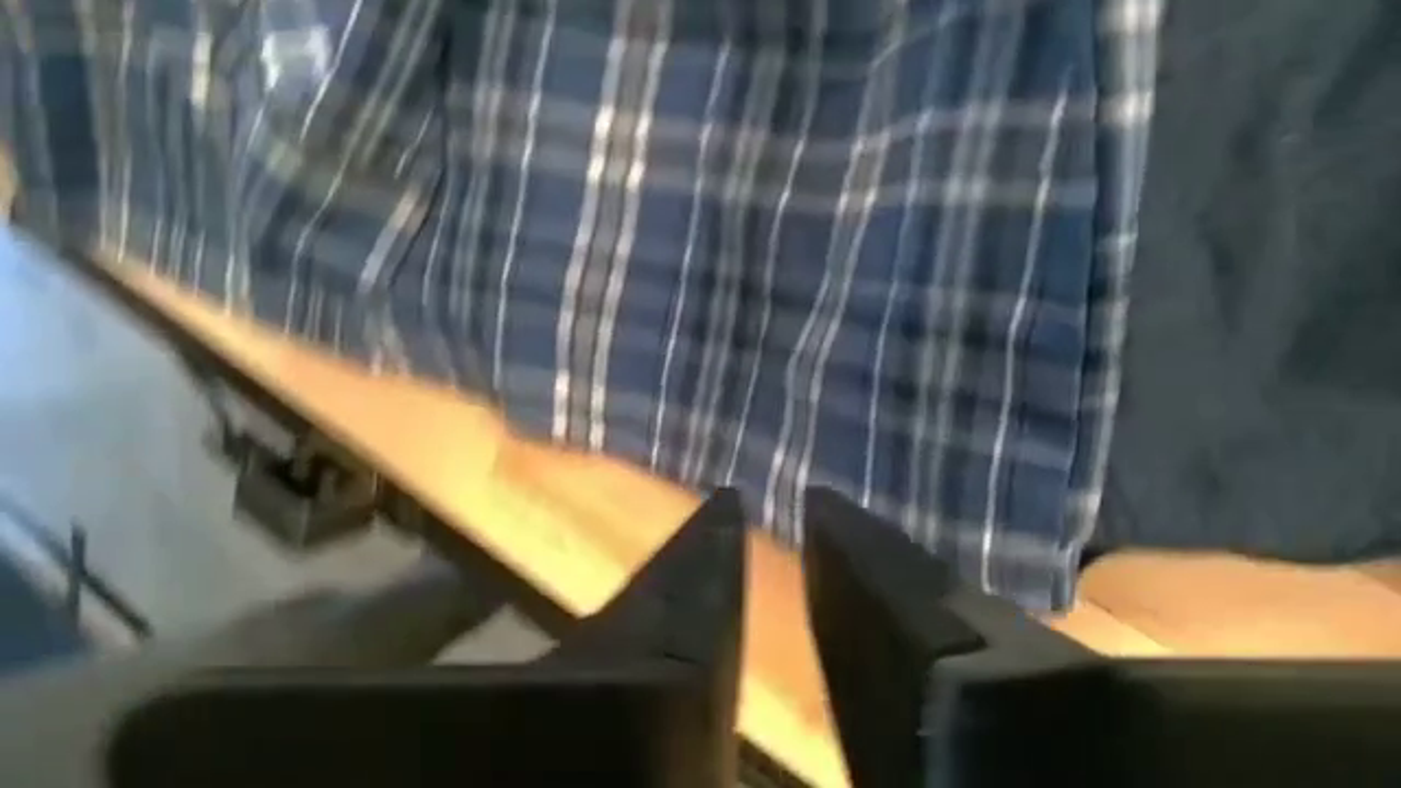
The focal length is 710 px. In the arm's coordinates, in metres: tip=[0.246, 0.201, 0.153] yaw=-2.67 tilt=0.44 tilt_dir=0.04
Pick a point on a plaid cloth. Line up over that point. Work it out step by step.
Plaid cloth: at (732, 226)
Spot straight below the gripper: (902, 392)
Offset right in the image: about -0.065 m
Offset up in the image: about 0.052 m
Image right, in the arm's axes = (cos(yaw), sin(yaw)) = (cos(-2.67), sin(-2.67)) = (-0.891, -0.454)
Image up, in the arm's axes = (-sin(yaw), cos(yaw)) = (0.454, -0.891)
Move = offset right * image right + offset up * image up = -0.065 * (-0.891, -0.454) + 0.052 * (0.454, -0.891) = (0.082, -0.017) m
New position = tip + move = (0.246, 0.201) + (0.082, -0.017) = (0.328, 0.184) m
Distance to move = sqrt(0.082^2 + (-0.017)^2) = 0.084 m
Already lined up (within 0.02 m)? 0.084 >= 0.02, so no
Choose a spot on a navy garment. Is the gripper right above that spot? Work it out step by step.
Navy garment: at (1257, 445)
Spot straight below the gripper: (902, 392)
Offset right in the image: about 0.093 m
Offset up in the image: about -0.008 m
Image right, in the arm's axes = (cos(yaw), sin(yaw)) = (cos(-2.67), sin(-2.67)) = (-0.891, -0.454)
Image up, in the arm's axes = (-sin(yaw), cos(yaw)) = (0.454, -0.891)
Move = offset right * image right + offset up * image up = 0.093 * (-0.891, -0.454) + (-0.008) * (0.454, -0.891) = (-0.086, -0.035) m
New position = tip + move = (0.246, 0.201) + (-0.086, -0.035) = (0.160, 0.166) m
Distance to move = sqrt((-0.086)^2 + (-0.035)^2) = 0.093 m
Lined up (within 0.02 m)? 0.093 >= 0.02, so no
